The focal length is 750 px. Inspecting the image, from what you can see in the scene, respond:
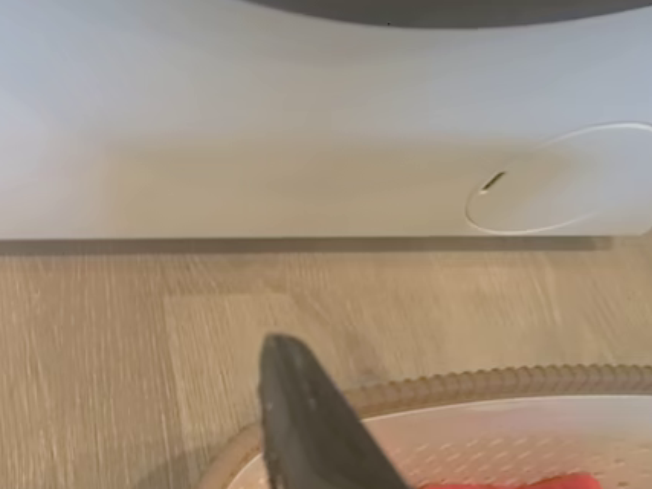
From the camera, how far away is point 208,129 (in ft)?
1.181

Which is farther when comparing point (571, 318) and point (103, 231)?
point (571, 318)

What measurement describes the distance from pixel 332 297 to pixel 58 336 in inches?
7.08

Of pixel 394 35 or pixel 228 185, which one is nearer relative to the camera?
pixel 394 35

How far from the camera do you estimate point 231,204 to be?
42.5cm

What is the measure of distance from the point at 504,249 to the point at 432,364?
0.390 feet

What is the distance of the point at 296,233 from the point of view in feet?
1.550

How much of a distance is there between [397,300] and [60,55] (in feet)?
0.971

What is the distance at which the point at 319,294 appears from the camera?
1.642 feet

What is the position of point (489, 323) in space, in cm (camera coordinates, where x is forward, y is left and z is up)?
(53.8, -10.5, -5.3)

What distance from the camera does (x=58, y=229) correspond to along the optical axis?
407 millimetres

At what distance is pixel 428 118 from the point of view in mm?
399

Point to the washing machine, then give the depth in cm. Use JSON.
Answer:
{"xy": [77, 75], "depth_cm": 30.5}

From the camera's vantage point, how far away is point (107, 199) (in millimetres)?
391

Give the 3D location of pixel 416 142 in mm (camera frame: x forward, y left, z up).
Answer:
(413, -44, 52)

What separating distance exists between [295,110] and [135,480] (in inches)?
8.26

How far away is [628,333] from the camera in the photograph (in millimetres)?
577
